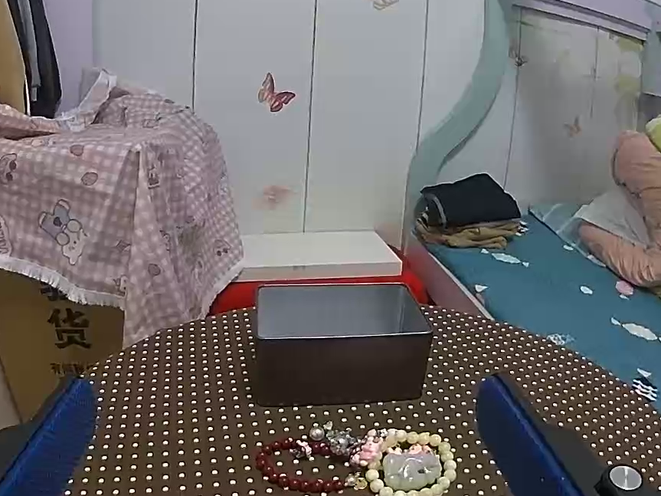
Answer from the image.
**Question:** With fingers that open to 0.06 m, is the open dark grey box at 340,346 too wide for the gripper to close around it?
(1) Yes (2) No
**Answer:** 1

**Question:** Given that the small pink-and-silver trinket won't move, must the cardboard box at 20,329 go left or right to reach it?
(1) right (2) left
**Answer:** 1

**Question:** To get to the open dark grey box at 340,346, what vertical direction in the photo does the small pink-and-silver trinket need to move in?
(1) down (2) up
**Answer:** 2

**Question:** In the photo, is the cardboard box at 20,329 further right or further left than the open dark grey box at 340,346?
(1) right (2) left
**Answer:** 2

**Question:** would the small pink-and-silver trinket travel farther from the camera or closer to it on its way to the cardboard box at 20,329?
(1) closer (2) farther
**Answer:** 2

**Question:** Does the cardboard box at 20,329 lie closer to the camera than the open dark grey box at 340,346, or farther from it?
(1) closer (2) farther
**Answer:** 2

